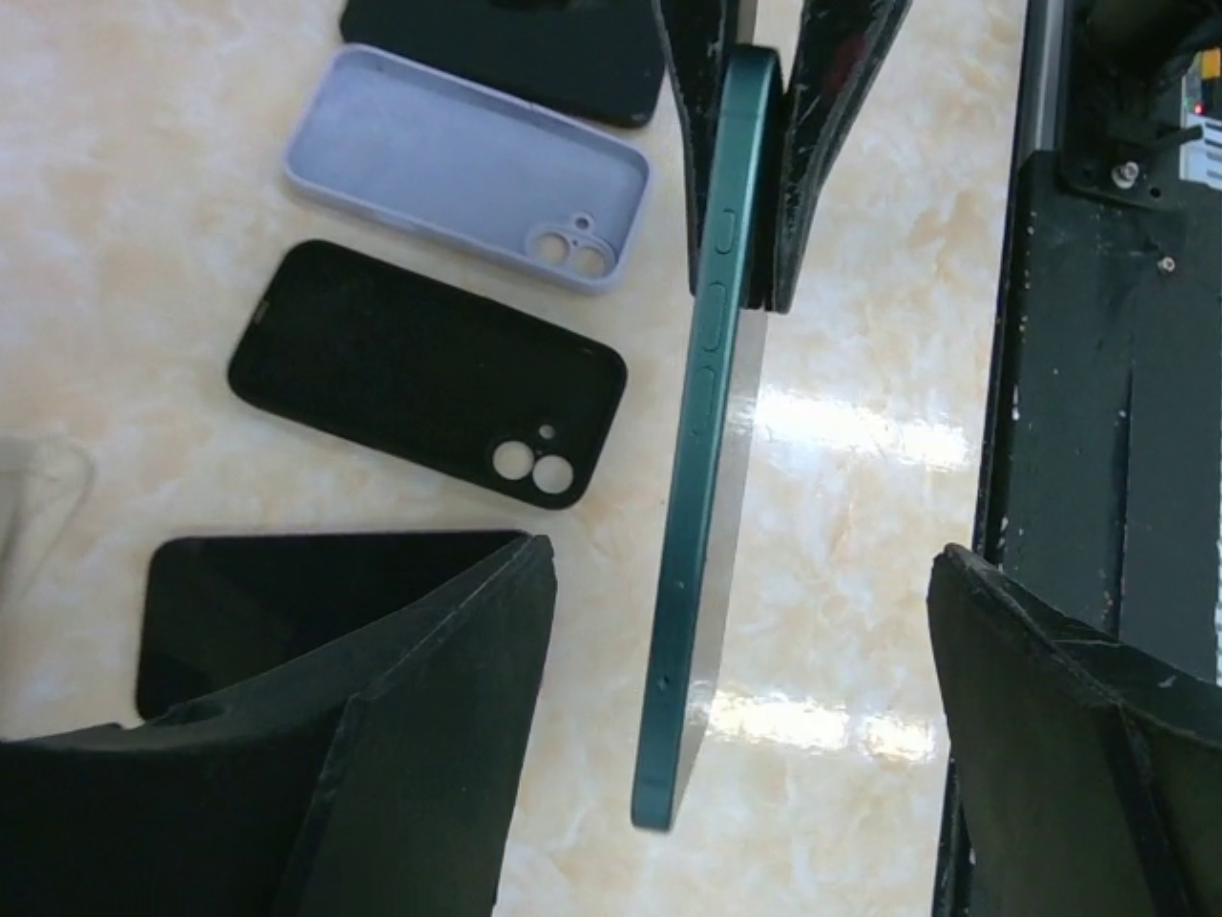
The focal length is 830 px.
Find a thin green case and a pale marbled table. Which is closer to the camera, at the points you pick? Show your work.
Thin green case: at (697, 383), depth ≈ 14.1 cm
Pale marbled table: at (83, 249), depth ≈ 33.5 cm
Depths: 14.1 < 33.5
Closer: thin green case
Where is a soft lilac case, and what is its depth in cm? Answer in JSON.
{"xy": [463, 163], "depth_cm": 37.1}
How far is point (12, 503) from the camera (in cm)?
29.6
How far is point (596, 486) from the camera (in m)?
0.36
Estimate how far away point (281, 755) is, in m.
0.06
